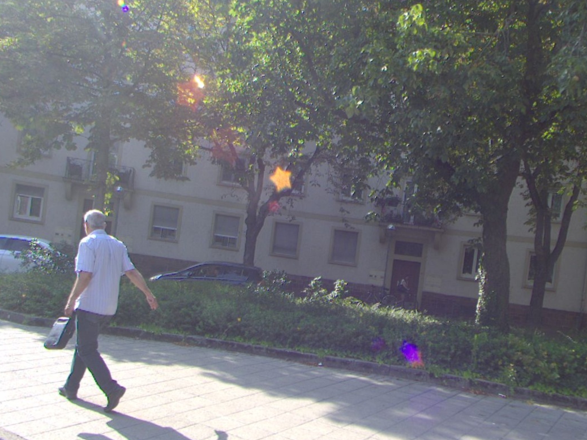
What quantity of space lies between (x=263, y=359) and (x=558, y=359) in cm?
394

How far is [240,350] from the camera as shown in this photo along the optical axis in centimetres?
795

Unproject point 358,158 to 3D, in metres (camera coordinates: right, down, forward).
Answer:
(1.46, -1.31, 12.48)

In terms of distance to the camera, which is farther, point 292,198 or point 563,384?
point 292,198

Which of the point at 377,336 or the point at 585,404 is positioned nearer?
the point at 585,404

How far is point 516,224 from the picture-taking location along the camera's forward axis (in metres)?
25.7

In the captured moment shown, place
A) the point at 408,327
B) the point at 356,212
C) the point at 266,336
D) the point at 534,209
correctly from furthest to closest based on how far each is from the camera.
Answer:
the point at 356,212 > the point at 534,209 > the point at 408,327 > the point at 266,336

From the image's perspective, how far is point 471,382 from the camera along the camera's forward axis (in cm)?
701

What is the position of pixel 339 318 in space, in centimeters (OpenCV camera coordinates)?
(73, 151, 878)

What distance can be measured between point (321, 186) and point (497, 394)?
21656 mm

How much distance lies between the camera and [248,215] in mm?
28268

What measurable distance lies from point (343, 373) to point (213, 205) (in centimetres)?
2158

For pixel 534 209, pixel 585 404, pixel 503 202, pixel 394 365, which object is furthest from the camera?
pixel 534 209

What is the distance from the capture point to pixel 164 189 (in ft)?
92.2

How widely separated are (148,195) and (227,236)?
425 centimetres

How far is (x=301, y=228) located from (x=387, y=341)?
2027 cm

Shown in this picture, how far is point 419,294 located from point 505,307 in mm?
14986

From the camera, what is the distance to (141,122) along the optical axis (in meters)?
12.9

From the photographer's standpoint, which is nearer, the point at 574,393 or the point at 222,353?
the point at 574,393

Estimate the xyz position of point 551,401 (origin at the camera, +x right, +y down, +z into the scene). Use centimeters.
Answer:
(320, 215, 659)

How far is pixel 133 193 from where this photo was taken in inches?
1082

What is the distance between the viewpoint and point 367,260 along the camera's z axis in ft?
90.1

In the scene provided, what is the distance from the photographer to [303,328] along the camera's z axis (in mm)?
8300
